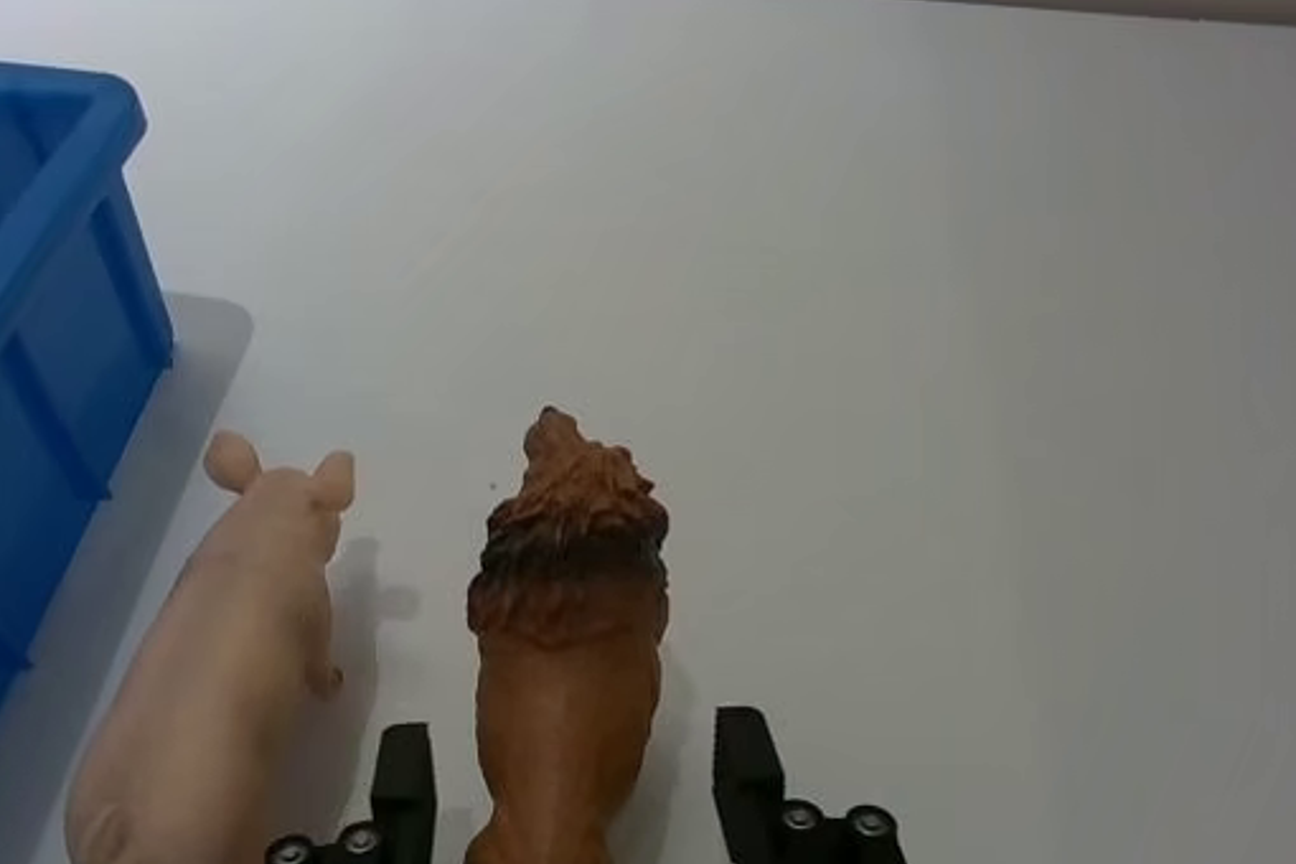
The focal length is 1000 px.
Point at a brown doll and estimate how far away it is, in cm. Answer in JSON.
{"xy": [567, 590], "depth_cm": 15.6}
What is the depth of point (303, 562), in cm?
17.9
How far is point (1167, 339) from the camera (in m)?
0.283
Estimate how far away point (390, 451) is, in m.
0.254
